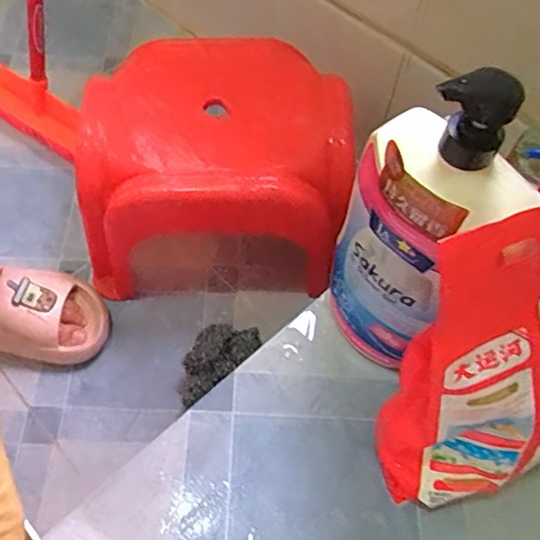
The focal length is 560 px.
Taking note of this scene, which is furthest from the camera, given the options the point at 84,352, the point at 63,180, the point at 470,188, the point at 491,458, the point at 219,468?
the point at 63,180

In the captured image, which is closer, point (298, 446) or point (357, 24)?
point (298, 446)

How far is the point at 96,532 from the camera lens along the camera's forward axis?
0.480 m

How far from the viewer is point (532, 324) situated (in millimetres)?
400

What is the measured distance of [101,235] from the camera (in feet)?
2.271

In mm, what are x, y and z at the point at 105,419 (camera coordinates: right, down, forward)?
(-208, 189, 704)

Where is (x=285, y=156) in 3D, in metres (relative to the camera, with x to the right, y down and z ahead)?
(0.017, -0.129, 0.649)

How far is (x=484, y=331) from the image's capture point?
38.2cm

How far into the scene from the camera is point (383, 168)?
389 millimetres

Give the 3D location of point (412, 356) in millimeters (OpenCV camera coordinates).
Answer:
(98, 59, 393)

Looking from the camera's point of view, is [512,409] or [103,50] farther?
[103,50]

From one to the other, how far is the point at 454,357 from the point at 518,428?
0.102m

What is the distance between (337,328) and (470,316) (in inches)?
8.88

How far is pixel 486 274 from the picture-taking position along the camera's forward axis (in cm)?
36.7

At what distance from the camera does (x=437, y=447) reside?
47.5 cm

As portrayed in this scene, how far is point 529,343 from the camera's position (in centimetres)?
40.1

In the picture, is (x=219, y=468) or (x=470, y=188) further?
(x=219, y=468)

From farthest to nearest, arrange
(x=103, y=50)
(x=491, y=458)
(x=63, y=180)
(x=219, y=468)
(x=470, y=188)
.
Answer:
(x=103, y=50) → (x=63, y=180) → (x=219, y=468) → (x=491, y=458) → (x=470, y=188)

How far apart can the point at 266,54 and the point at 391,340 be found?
41.9 centimetres

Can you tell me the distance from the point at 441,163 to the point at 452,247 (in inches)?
2.19

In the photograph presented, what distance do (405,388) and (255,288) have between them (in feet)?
1.361

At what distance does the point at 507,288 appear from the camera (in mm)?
378

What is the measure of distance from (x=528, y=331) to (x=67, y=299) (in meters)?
0.550
